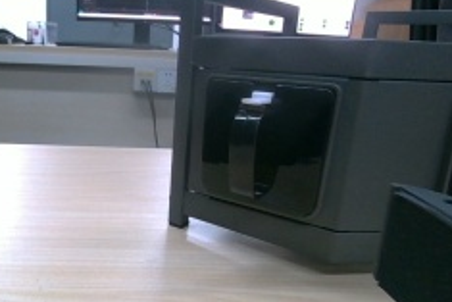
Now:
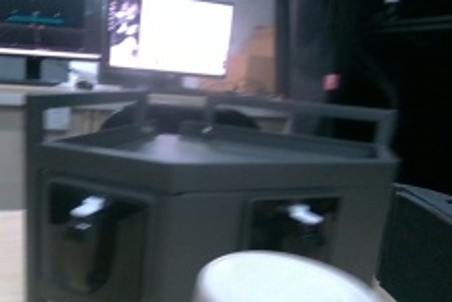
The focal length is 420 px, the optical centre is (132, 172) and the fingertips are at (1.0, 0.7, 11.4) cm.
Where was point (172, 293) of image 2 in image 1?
[355, 203]
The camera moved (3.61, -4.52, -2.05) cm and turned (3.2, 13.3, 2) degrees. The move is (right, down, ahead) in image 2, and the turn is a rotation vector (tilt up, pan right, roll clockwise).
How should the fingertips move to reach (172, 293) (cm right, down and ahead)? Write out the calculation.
In image 1: (355, 203)
Lens distortion: small
Without the rotation = (355, 203) rotated by (-3.2, -13.3, -2) degrees = (244, 217)
Parallax in y = 217 - 293 = -76 px
Pixels from centre = 217 - 172 = 45 px
Depth = (focal length · move down - pixels from centre · move ahead) / parallax = (420 · (-4.52) - 45 · (-2.05)) / (-76) = (-1898.4 - (-92.25)) / (-76) = -1806.15 / (-76) = 23.8 cm
Right of the camera = (x - centre x) · depth / focal length = (172 - 132) · 23.8 / 420 = 2.3 cm
Down from the camera = (y - centre y) · depth / focal length = (293 - 172) · 23.8 / 420 = 6.9 cm
Offset = (right, down, depth) - fingertips = (2.3, 6.9, 23.8) - (1.0, 0.7, 11.4) = (1.3, 6.2, 12.4) cm
Would the fingertips close on that exact spot? no
